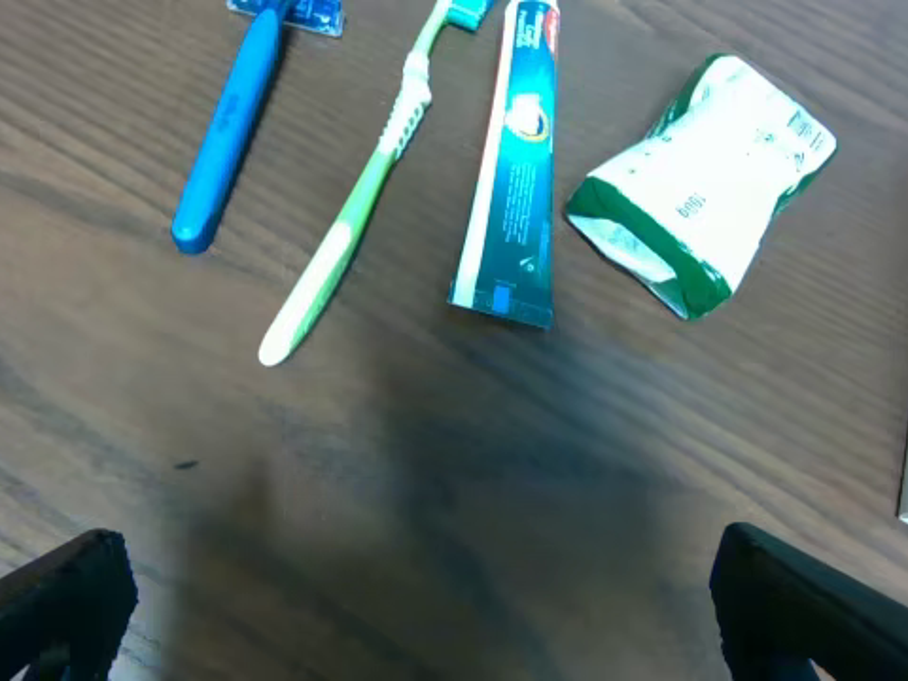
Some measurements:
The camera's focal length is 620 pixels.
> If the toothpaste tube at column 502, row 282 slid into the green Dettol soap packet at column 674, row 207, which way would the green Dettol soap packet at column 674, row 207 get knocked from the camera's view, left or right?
right
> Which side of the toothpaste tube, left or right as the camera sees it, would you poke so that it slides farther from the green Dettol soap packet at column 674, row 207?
right
